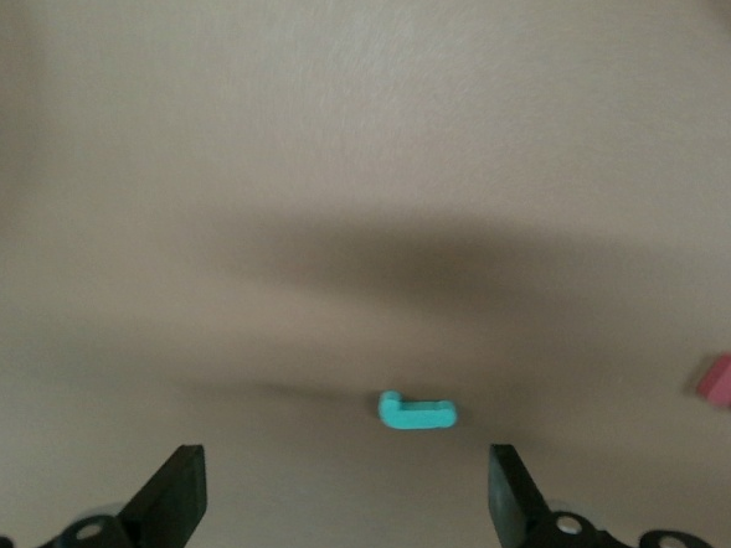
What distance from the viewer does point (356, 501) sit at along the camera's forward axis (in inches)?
9.19

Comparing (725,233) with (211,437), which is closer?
(725,233)

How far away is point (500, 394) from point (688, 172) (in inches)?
4.70

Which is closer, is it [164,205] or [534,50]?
[534,50]

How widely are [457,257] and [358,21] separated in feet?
0.327

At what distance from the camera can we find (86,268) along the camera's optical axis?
0.214m

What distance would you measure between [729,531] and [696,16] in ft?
0.754

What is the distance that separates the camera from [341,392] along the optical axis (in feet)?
0.720

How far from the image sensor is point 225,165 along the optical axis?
198mm

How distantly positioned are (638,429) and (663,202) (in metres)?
0.103

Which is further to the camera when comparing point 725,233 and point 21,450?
point 21,450

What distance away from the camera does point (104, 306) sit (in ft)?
0.715

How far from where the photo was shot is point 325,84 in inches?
7.38

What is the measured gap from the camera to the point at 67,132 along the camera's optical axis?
200 mm

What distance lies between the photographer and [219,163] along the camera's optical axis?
198 millimetres

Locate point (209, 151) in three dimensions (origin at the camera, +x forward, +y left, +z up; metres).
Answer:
(0.197, 0.064, 0.050)

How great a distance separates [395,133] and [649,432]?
0.175m

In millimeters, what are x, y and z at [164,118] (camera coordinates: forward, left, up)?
(195, 81, 63)

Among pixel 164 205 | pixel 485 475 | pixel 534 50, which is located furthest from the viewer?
pixel 485 475

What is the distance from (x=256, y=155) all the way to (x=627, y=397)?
7.55 inches

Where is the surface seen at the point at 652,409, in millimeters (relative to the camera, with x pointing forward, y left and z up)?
(211, -129, -61)

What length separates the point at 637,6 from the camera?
6.80 inches

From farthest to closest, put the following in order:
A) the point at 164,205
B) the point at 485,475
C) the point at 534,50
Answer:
the point at 485,475, the point at 164,205, the point at 534,50
